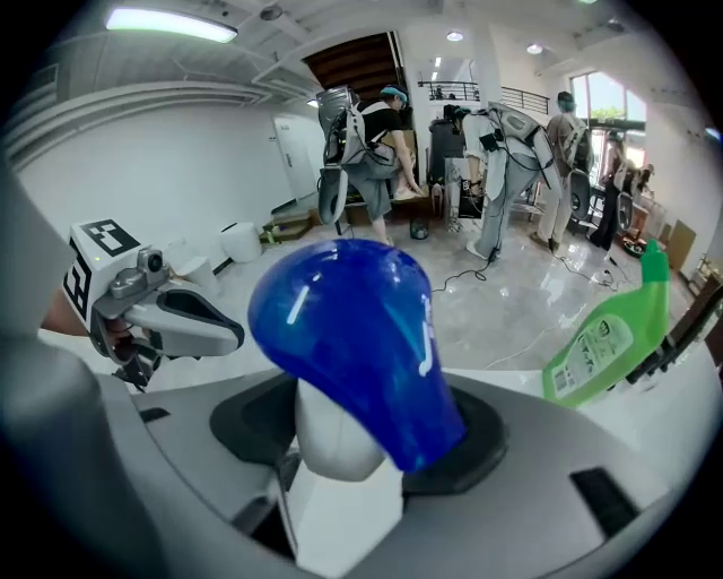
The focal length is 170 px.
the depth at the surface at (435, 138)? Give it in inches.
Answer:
71.0
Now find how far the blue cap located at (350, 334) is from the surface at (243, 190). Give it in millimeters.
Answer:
3394
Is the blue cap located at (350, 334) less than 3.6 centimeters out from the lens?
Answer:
No.
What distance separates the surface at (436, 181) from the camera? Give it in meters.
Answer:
2.062
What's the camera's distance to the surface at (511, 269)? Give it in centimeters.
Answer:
116.2
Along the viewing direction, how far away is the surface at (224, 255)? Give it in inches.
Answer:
85.6
